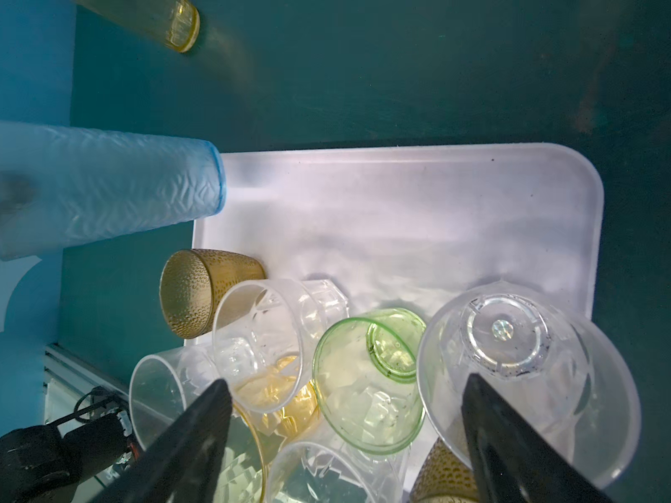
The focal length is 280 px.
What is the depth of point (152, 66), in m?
0.43
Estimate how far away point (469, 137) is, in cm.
22.0
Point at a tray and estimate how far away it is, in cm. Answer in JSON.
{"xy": [414, 224], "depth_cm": 23.5}
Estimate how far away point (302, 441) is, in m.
0.18
